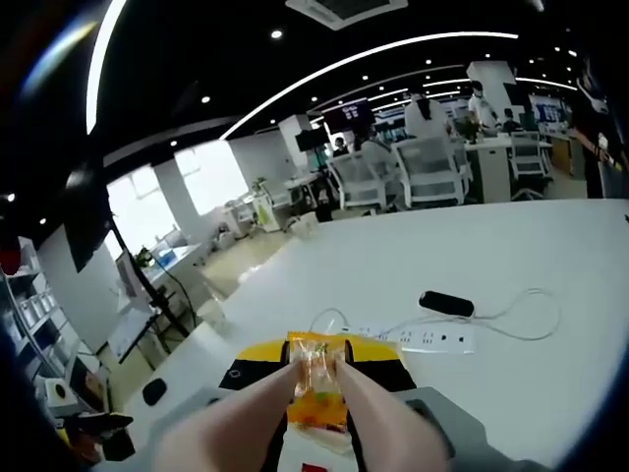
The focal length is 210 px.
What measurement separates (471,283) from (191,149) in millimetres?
5552

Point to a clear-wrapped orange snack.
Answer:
[319,385]

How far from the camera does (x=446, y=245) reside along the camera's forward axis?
1.653ft

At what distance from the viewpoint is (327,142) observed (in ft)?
11.321

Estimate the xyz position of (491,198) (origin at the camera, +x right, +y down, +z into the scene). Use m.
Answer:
(2.055, -0.539, 1.774)

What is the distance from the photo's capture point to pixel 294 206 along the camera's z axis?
3.860 meters

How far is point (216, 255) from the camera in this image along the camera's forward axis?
4.100 m

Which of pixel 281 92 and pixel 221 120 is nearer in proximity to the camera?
pixel 281 92

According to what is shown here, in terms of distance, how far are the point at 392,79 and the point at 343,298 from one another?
226.60 inches

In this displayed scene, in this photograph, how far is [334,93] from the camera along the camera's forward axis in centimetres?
461.6

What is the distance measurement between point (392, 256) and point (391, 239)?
10.3cm

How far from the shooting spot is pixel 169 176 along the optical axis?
3659 mm

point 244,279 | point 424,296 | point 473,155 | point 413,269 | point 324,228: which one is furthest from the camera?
point 244,279

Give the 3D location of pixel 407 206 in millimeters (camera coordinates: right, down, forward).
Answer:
(747, -315, 1604)

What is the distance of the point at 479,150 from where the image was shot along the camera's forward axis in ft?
5.363

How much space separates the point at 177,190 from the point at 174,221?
0.729m

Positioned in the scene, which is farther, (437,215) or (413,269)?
(437,215)

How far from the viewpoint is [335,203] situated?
3.855 m
